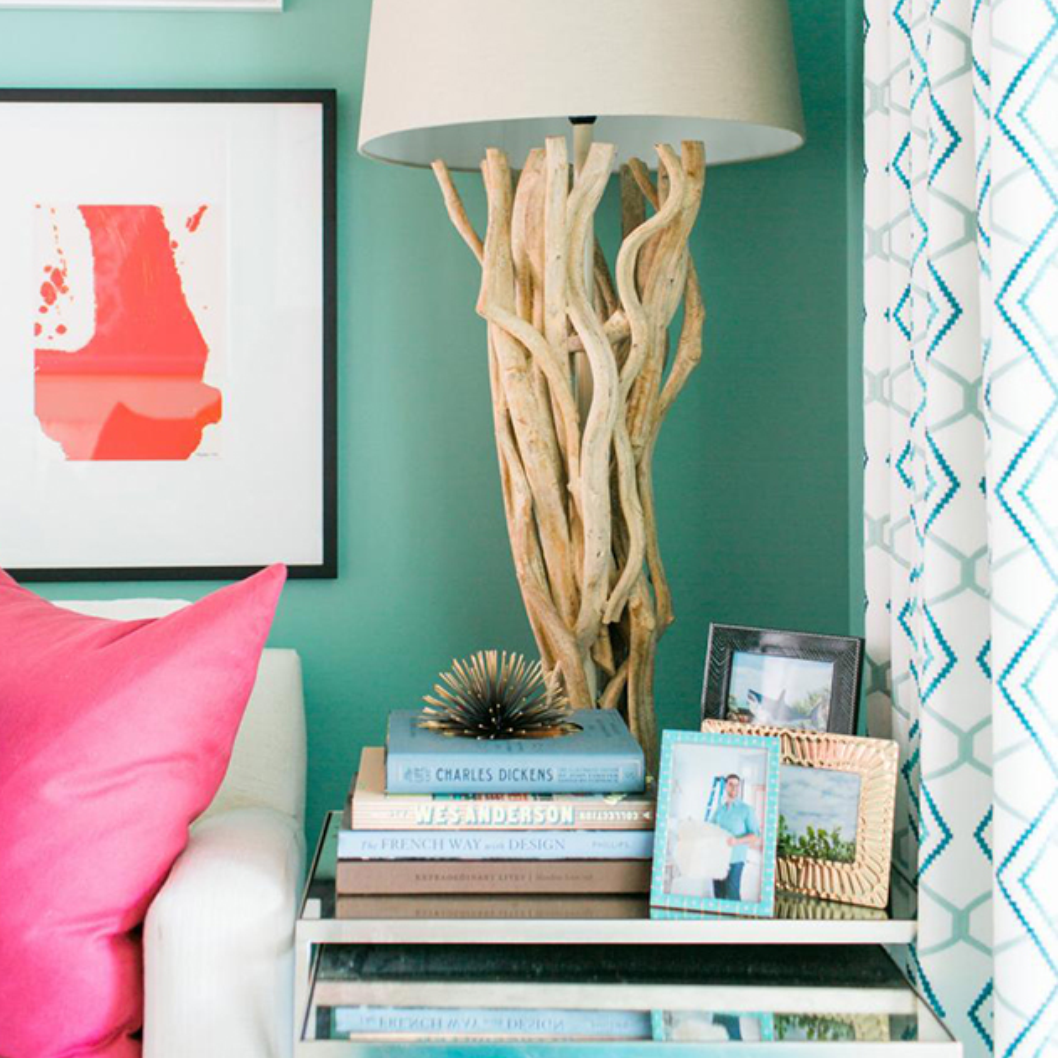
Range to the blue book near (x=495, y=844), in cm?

181.8 cm.

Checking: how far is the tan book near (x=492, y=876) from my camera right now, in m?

1.814 m.

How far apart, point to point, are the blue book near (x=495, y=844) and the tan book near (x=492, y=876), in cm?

2.6 cm.

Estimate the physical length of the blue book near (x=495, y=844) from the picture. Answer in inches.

10.4 in.

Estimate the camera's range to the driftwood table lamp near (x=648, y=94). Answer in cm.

189.6 cm.

